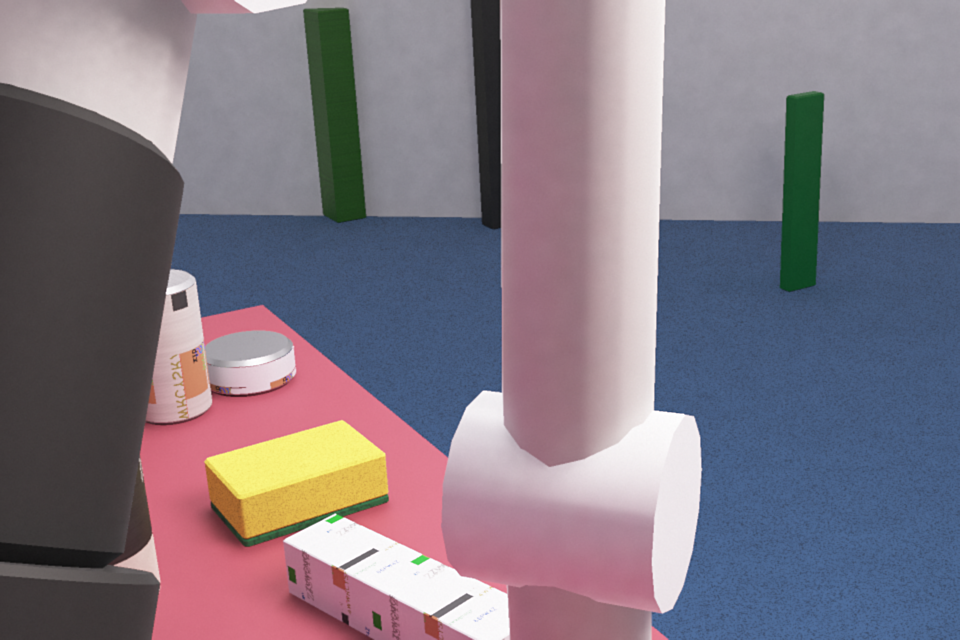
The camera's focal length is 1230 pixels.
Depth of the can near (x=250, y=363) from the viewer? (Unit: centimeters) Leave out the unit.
109.9
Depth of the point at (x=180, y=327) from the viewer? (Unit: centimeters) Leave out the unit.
103.6
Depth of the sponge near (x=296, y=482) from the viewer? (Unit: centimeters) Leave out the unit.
86.5
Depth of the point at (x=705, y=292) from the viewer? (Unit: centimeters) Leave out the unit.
314.0
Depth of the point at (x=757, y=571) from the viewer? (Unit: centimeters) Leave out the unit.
190.8
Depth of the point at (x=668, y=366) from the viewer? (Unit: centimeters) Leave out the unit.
269.5
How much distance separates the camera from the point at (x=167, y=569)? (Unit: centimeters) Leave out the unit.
83.8
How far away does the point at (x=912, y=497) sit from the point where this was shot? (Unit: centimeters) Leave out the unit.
210.0
